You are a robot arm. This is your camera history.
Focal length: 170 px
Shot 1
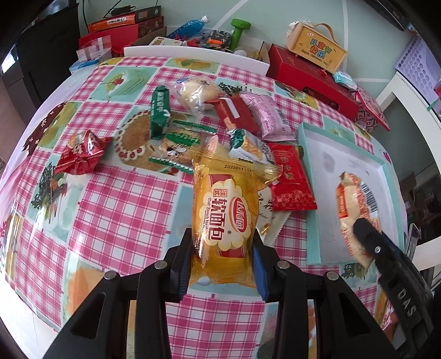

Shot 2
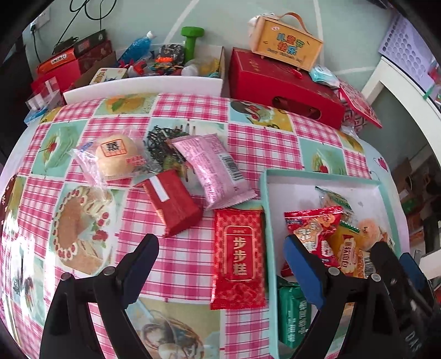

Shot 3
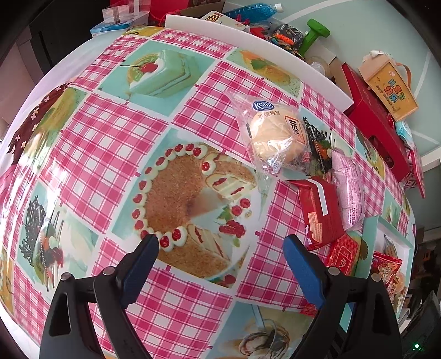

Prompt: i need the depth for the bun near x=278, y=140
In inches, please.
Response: 4.6 in from the camera.

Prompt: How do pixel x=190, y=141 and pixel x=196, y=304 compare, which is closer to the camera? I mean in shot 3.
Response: That would be pixel x=196, y=304.

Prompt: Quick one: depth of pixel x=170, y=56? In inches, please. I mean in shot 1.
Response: About 11.7 in from the camera.

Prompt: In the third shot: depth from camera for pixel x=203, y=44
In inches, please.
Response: Pixel x=203, y=44 sits about 7.0 in away.

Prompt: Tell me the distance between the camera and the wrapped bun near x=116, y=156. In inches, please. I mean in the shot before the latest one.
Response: The camera is 6.2 in from the wrapped bun near x=116, y=156.

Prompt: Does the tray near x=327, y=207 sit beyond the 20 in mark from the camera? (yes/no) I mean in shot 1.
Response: No

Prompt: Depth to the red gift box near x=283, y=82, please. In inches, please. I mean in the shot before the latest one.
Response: Its depth is about 12.4 in.

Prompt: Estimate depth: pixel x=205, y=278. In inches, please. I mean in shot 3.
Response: 5.0 in, roughly.

